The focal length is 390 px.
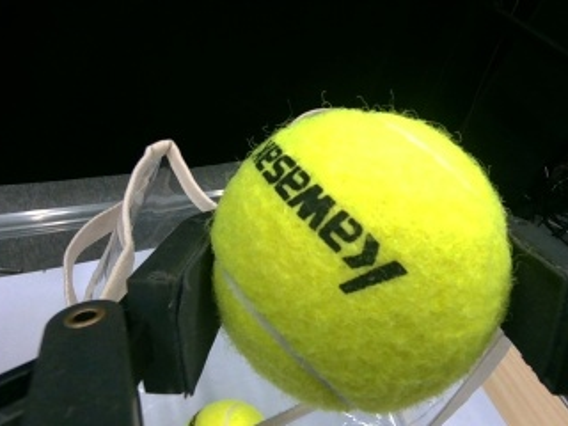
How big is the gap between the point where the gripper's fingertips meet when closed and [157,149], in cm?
16.4

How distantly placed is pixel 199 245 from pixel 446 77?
132.9cm

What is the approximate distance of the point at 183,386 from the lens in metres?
0.074

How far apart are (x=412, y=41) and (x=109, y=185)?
112.4 cm

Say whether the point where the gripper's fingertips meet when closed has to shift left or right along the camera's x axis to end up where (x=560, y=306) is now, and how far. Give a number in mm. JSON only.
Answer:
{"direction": "right", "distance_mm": 31}

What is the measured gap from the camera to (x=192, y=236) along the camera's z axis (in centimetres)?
8.7

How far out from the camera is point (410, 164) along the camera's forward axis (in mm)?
66

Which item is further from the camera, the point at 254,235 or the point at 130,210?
the point at 130,210

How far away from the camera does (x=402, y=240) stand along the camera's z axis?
2.48 inches

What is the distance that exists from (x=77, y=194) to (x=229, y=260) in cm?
146.4

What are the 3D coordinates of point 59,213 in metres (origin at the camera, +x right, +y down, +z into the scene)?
(-0.715, 0.002, 1.304)

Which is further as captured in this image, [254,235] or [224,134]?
[224,134]

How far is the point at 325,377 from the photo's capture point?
0.070 metres

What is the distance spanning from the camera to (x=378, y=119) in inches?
2.90

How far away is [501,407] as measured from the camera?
37.8cm

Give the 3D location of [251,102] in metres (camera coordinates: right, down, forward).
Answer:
(-0.092, -0.320, 1.123)

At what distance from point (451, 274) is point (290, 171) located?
0.111 ft

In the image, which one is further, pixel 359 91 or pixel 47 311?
pixel 359 91

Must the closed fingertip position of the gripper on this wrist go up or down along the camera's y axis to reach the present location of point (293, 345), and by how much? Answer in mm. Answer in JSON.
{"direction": "down", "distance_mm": 18}

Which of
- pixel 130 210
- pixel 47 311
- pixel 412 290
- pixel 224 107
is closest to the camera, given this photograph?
pixel 412 290

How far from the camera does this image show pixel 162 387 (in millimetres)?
75

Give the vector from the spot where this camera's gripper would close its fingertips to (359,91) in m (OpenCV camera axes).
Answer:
(0.221, -0.392, 1.094)

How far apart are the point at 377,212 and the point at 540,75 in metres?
1.369

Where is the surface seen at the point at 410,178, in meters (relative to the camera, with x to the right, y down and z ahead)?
(0.022, -0.006, 0.065)

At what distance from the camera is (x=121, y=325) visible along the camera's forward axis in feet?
0.213

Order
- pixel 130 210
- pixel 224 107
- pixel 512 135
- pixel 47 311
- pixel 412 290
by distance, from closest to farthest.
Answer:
pixel 412 290 → pixel 130 210 → pixel 47 311 → pixel 224 107 → pixel 512 135

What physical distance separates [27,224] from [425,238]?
4.766ft
